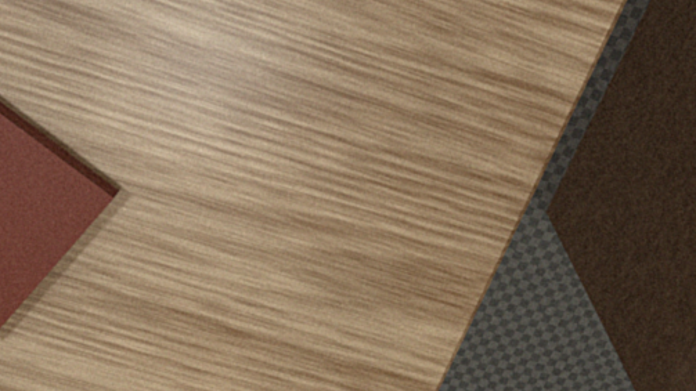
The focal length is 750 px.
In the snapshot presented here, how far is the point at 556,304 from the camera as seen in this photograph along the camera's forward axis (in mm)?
1188

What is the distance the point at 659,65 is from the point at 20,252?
0.834 metres

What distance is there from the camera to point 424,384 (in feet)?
0.930

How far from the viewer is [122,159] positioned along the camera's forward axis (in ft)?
0.815

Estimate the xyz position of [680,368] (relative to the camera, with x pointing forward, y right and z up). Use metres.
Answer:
(0.684, 0.306, -0.159)

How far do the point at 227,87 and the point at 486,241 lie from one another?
3.97 inches

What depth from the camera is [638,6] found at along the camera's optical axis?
3.256ft

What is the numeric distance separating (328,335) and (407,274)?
3.8 cm

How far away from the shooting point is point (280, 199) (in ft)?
0.830

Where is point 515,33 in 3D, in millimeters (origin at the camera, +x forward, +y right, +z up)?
(228, 51, 49)

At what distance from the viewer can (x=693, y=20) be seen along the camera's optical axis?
858 mm

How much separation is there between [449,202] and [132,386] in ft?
0.455

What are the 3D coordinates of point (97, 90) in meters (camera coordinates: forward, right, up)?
(0.239, -0.079, 0.033)

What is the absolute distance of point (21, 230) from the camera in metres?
0.253

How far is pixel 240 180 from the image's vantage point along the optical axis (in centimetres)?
25.0

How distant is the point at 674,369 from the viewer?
69.2cm
